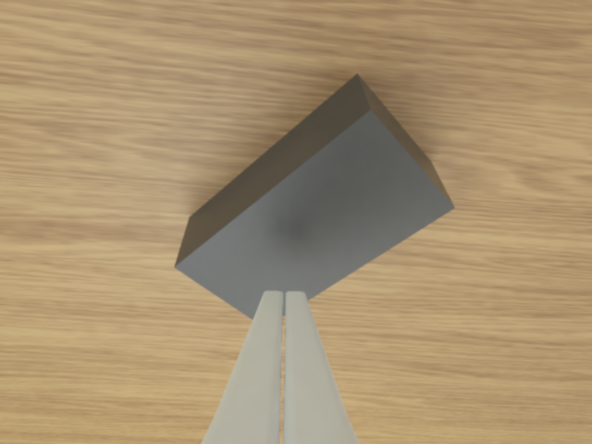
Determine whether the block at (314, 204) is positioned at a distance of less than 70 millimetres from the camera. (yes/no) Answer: No
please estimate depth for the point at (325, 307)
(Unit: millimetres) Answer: It's 217 millimetres away.
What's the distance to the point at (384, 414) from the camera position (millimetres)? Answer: Estimated at 278 millimetres.
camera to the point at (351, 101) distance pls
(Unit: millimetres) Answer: I'd say 137 millimetres.
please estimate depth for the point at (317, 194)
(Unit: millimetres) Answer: It's roughly 140 millimetres from the lens.
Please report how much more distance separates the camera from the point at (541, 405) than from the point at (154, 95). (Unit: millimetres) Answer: Just about 122 millimetres.
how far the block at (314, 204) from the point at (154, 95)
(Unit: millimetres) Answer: Close to 67 millimetres.
